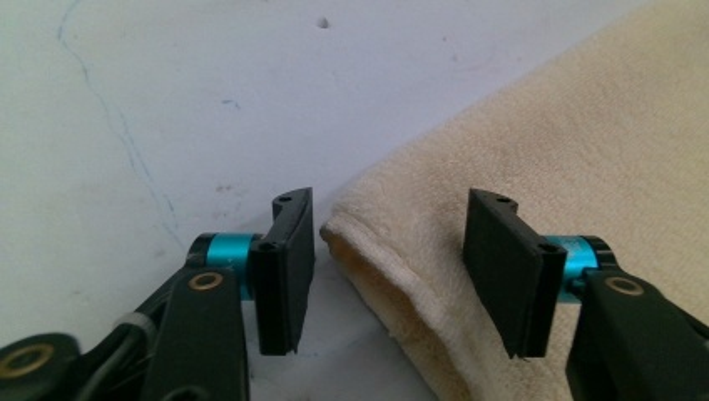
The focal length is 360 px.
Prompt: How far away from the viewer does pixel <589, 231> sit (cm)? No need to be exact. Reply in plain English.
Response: In camera coordinates, pixel <589, 231> has a depth of 10 cm.

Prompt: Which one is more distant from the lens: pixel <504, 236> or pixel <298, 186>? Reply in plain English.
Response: Between pixel <504, 236> and pixel <298, 186>, the object deeper in the scene is pixel <298, 186>.

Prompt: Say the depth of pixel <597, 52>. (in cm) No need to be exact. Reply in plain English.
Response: The distance from the camera to pixel <597, 52> is 16 cm.

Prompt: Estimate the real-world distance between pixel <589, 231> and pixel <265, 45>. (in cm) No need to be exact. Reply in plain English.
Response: Straight-line distance, pixel <589, 231> to pixel <265, 45>: 13 cm.

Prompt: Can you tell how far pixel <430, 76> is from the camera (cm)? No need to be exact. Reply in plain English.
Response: The camera sees pixel <430, 76> at a depth of 15 cm.

